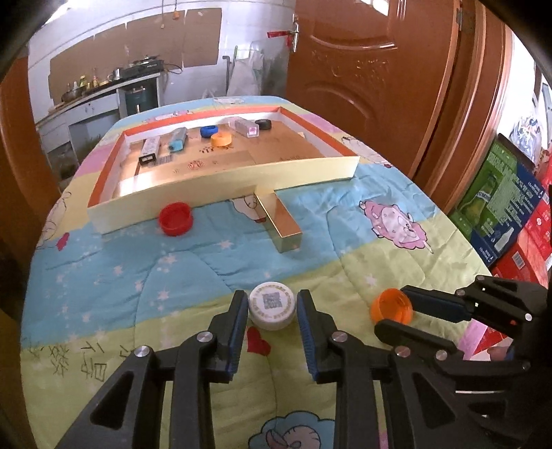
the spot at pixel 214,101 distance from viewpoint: 49.6 cm
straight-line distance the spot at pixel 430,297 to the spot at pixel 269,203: 14.5 cm
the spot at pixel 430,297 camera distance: 11.2 cm
